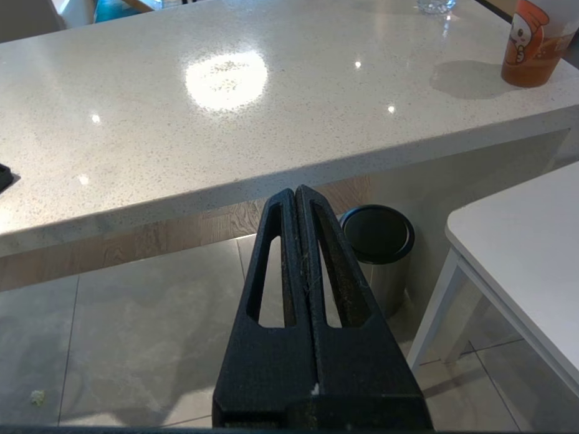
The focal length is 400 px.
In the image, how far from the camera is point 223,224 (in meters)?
1.51

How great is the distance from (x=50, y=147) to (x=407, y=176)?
842 millimetres

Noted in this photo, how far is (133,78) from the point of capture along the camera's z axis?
660mm

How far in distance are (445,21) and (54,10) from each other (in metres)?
1.89

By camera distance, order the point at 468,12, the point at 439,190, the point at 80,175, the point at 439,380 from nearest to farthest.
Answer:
the point at 80,175 → the point at 468,12 → the point at 439,190 → the point at 439,380

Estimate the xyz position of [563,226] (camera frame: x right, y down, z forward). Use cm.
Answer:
(35.6, 1.3, 53.7)

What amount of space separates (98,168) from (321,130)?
299mm

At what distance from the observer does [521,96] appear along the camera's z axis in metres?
0.54

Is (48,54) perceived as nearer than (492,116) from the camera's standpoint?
No

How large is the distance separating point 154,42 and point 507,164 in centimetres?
67.5

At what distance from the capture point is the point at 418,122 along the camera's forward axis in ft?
1.70

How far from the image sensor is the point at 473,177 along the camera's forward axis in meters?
0.79

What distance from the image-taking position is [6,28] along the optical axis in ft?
6.32

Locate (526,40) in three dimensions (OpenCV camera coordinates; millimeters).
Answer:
(299, -224, 518)

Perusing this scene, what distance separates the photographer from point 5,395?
1118 mm

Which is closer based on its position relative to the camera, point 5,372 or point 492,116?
point 492,116

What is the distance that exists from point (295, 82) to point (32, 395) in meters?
1.17

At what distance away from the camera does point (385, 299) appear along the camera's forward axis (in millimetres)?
1135

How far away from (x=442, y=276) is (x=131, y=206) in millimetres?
453

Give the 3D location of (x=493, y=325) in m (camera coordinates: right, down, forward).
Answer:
(0.595, 0.316, 1.193)

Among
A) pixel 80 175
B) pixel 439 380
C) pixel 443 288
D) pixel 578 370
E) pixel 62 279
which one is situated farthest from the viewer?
pixel 62 279

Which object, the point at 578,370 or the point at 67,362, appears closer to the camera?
the point at 578,370

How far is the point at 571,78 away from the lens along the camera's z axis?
555 mm
